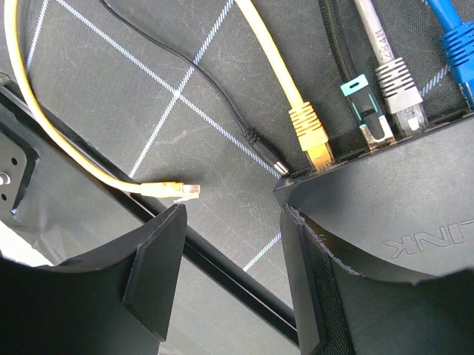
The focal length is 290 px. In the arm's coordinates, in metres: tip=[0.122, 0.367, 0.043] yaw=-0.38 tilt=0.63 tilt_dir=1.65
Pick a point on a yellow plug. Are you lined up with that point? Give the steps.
Yellow plug: at (311, 133)
Spot straight below the gripper: (250, 189)
Offset right in the picture ≈ 0.035 m
Offset up in the picture ≈ 0.040 m
Picture right, in the arm's axes = (cos(yaw), sin(yaw)) = (cos(-0.38), sin(-0.38)) = (0.929, -0.371)
Picture up, in the arm's axes = (-sin(yaw), cos(yaw)) = (0.371, 0.929)
Move = offset right * picture right + offset up * picture up = 0.035 * (0.929, -0.371) + 0.040 * (0.371, 0.929) = (0.047, 0.024) m
Goal = tip + move = (0.122, 0.367) + (0.047, 0.024) = (0.169, 0.391) m
Length of the move = sqrt(0.047^2 + 0.024^2) = 0.053 m
Lined up (within 0.02 m)? 0.053 >= 0.02, so no
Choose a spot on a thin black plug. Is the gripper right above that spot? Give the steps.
Thin black plug: at (266, 154)
Spot straight below the gripper: (250, 189)
Offset right in the picture ≈ 0.010 m
Offset up in the picture ≈ 0.024 m
Picture right, in the arm's axes = (cos(yaw), sin(yaw)) = (cos(-0.38), sin(-0.38)) = (0.929, -0.371)
Picture up, in the arm's axes = (-sin(yaw), cos(yaw)) = (0.371, 0.929)
Move = offset right * picture right + offset up * picture up = 0.010 * (0.929, -0.371) + 0.024 * (0.371, 0.929) = (0.018, 0.019) m
Goal = tip + move = (0.122, 0.367) + (0.018, 0.019) = (0.140, 0.386) m
Length of the move = sqrt(0.018^2 + 0.019^2) = 0.026 m
Lined up (within 0.02 m)? 0.026 >= 0.02, so no
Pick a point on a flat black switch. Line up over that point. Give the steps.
Flat black switch: at (400, 200)
Spot straight below the gripper: (250, 189)
Offset right in the picture ≈ 0.079 m
Offset up in the picture ≈ 0.013 m (measured parallel to the ground, though from here the point appears below the landing spot)
Picture right, in the arm's axes = (cos(yaw), sin(yaw)) = (cos(-0.38), sin(-0.38)) = (0.929, -0.371)
Picture up, in the arm's axes = (-sin(yaw), cos(yaw)) = (0.371, 0.929)
Move = offset right * picture right + offset up * picture up = 0.079 * (0.929, -0.371) + 0.013 * (0.371, 0.929) = (0.078, -0.017) m
Goal = tip + move = (0.122, 0.367) + (0.078, -0.017) = (0.200, 0.350) m
Length of the move = sqrt(0.078^2 + (-0.017)^2) = 0.080 m
Lined up before moving (within 0.02 m)? 0.080 >= 0.02, so no
